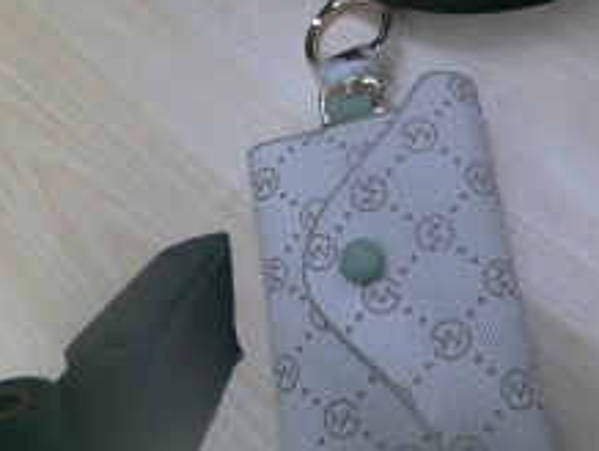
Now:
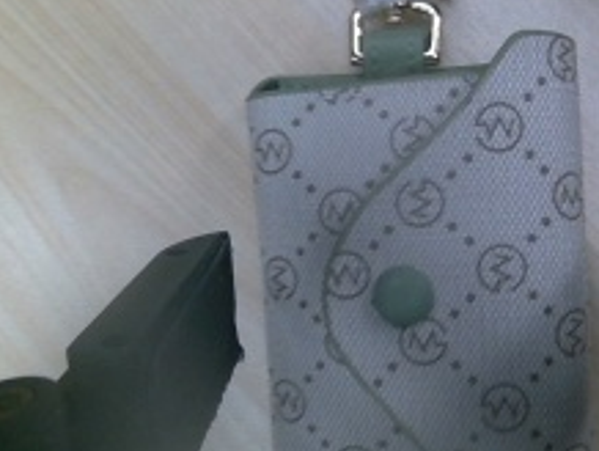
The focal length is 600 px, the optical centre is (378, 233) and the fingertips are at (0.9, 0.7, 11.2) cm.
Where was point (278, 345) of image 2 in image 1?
[276, 328]
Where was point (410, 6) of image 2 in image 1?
[361, 82]
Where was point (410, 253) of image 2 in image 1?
[365, 230]
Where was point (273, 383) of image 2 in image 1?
[274, 363]
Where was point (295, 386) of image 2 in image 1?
[290, 358]
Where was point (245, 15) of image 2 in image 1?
[248, 110]
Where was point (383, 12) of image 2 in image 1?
[341, 87]
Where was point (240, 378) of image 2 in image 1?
[242, 378]
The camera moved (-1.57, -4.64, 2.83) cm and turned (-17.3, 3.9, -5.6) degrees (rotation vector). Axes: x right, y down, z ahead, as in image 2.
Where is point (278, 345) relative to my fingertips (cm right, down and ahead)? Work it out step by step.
In image 1: (276, 328)
Lens distortion: small
Corrected for the turn = (276, 328) rotated by (17.3, -3.9, 5.6) degrees = (233, 133)
Disparity in y = 133 - 345 = -212 px
Pixels from centre = 133 - 233 = -100 px
Depth = (focal length * move down - pixels from centre * move ahead) / disparity = (600 * (-4.64) - (-100) * 2.83) / (-212) = (-2784 - (-283)) / (-212) = -2501 / (-212) = 11.8 cm
Right of the camera = (x - centre x) * depth / focal length = (278 - 378) * 11.8 / 600 = -2.0 cm
Down from the camera = (y - centre y) * depth / focal length = (345 - 233) * 11.8 / 600 = 2.2 cm
From the fingertips = (right, down, depth) - fingertips = (-2.0, 2.2, 11.8) - (0.9, 0.7, 11.2) = (-2.9, 1.5, 0.6) cm
Between the fingers? maybe
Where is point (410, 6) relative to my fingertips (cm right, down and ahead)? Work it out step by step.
In image 1: (361, 82)
Lens distortion: small
Corrected for the turn = (361, 82) rotated by (17.3, -3.9, 5.6) degrees = (341, -138)
Disparity in y = -138 - 6 = -144 px
Pixels from centre = -138 - 233 = -371 px
Depth = (focal length * move down - pixels from centre * move ahead) / disparity = (600 * (-4.64) - (-371) * 2.83) / (-144) = (-2784 - (-1049.93)) / (-144) = -1734.07 / (-144) = 12.0 cm
Right of the camera = (x - centre x) * depth / focal length = (410 - 378) * 12.0 / 600 = 0.6 cm
Down from the camera = (y - centre y) * depth / focal length = (6 - 233) * 12.0 / 600 = -4.5 cm
From the fingertips = (right, down, depth) - fingertips = (0.6, -4.5, 12.0) - (0.9, 0.7, 11.2) = (-0.3, -5.2, 0.8) cm
Between the fingers? no
